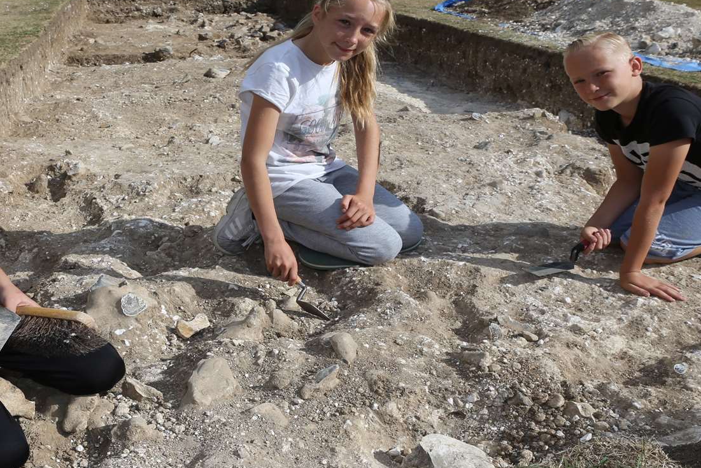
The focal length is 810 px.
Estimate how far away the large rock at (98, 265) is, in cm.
318.0
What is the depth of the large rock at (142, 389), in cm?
230.5
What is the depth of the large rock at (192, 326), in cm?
270.1
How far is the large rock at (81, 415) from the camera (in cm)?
223.6
